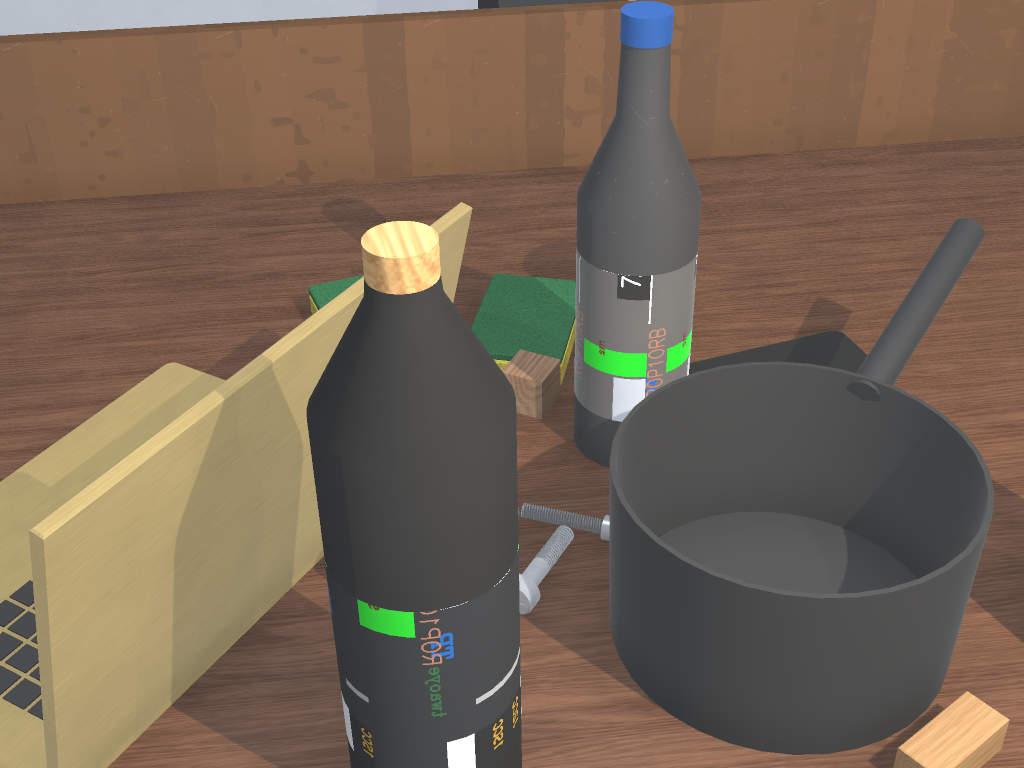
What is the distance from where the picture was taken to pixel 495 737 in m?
0.635

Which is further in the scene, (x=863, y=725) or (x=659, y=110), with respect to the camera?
(x=659, y=110)

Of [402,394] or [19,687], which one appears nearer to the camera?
[402,394]

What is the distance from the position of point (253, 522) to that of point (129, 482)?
0.141 meters

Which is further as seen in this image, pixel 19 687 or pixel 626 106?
pixel 626 106

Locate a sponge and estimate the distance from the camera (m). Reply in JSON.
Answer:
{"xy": [527, 318], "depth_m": 1.005}

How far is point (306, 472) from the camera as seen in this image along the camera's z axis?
74.0 cm

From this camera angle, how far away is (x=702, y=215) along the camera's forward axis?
1.190m

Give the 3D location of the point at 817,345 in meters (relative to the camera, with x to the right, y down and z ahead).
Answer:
(0.229, -0.029, 1.000)

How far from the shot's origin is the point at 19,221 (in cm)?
120.0

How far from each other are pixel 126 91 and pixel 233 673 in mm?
632

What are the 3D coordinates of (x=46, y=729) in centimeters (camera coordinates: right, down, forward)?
(-22.0, 16.3, 63.1)

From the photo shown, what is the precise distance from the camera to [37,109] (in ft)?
3.879

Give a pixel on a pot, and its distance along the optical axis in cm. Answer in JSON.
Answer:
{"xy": [798, 522], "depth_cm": 84.2}

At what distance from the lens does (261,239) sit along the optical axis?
1166mm

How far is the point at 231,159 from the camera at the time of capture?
48.47 inches

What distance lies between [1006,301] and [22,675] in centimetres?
77.3

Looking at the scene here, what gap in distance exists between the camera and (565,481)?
2.905 feet

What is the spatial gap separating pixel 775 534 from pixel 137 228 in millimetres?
652
